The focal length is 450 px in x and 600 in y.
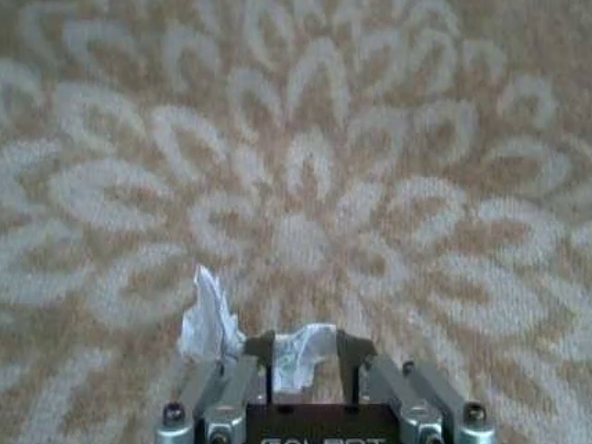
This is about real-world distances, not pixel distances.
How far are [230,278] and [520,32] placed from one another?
0.277 metres

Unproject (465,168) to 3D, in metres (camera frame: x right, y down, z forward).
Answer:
(0.108, -0.026, 0.289)

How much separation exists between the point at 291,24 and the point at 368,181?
112 millimetres

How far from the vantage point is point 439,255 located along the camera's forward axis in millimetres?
259

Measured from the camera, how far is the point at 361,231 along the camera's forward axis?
0.260 metres

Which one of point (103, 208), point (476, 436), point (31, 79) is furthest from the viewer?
point (31, 79)

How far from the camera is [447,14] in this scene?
1.153ft

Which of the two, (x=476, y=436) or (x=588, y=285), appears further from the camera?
(x=588, y=285)

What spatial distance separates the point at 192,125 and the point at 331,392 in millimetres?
143

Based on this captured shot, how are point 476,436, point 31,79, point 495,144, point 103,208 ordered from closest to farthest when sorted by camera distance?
1. point 476,436
2. point 103,208
3. point 31,79
4. point 495,144

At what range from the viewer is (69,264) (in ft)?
0.746

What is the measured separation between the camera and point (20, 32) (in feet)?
0.939

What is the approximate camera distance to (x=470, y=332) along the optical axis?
0.243 meters

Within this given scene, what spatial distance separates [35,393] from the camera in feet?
0.658

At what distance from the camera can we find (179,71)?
0.291m

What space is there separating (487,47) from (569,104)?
0.065 metres

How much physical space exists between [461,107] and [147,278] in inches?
8.77

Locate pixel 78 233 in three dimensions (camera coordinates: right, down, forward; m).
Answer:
(-0.116, 0.004, 0.235)

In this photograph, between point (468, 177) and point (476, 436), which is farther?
point (468, 177)

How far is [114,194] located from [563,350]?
0.832 feet

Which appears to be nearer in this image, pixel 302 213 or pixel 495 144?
pixel 302 213

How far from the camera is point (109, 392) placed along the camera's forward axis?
0.206 meters

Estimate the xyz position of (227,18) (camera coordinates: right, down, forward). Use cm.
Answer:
(-4.9, -10.9, 31.6)
